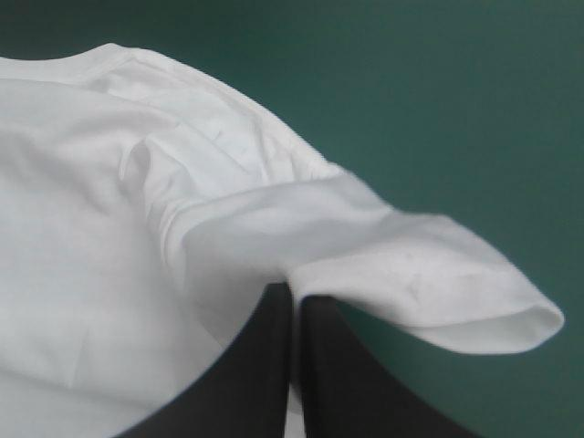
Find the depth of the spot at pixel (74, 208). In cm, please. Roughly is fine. 31 cm
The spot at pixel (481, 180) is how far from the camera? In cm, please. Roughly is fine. 30 cm
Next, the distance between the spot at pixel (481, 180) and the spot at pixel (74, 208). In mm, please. 274 mm
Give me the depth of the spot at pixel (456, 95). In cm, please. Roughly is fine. 31 cm
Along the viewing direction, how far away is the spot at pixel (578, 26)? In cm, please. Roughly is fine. 31 cm
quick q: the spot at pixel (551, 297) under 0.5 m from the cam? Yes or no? yes
